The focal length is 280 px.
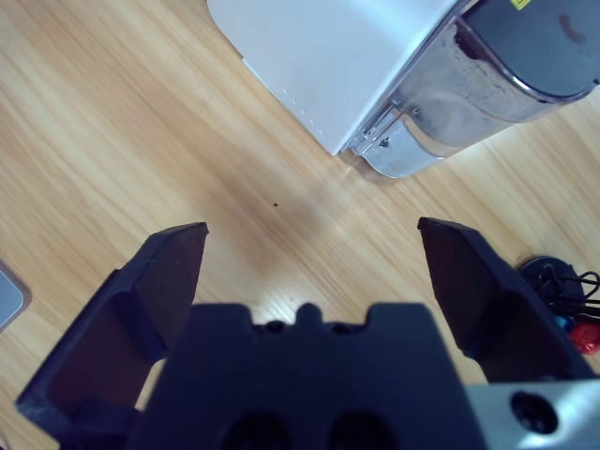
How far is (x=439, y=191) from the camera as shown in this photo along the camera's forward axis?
295 millimetres

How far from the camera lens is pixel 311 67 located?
0.20 metres

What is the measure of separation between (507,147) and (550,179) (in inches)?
2.69

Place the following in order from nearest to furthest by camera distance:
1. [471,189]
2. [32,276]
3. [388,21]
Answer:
[388,21] → [32,276] → [471,189]

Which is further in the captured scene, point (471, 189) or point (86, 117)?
point (471, 189)

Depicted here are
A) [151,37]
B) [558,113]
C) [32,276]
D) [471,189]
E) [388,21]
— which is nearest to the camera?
[388,21]

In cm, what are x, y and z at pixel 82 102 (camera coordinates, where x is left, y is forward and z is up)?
(19.5, 23.6, 11.8)

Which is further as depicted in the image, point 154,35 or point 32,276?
point 154,35

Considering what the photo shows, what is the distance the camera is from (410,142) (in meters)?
0.20

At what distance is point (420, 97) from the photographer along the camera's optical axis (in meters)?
0.16

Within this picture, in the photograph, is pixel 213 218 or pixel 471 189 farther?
pixel 471 189

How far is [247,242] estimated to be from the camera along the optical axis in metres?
0.25

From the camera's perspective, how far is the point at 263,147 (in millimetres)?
264

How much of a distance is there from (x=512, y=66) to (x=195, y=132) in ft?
0.77

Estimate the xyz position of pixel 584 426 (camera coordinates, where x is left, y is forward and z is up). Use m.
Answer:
(-0.044, 0.042, -0.030)

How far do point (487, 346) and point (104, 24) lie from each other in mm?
366

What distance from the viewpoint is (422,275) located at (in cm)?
28.4

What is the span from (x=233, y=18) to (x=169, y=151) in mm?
123

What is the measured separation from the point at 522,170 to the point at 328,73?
0.27 m

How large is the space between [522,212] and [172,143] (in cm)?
37.4

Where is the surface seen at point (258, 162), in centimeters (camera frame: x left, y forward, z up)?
(4.6, 26.2, 7.1)

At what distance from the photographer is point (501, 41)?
0.379ft

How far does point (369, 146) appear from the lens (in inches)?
9.14
